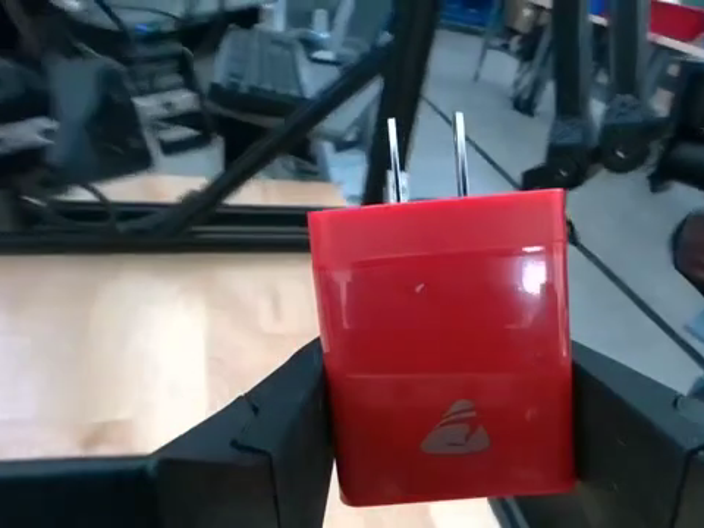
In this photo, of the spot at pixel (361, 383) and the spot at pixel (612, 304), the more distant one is the spot at pixel (612, 304).
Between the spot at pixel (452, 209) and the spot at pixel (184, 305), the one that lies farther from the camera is the spot at pixel (184, 305).
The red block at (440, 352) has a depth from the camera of 8 cm.
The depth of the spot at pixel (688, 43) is 282 cm.
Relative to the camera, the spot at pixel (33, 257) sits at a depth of 47 cm.
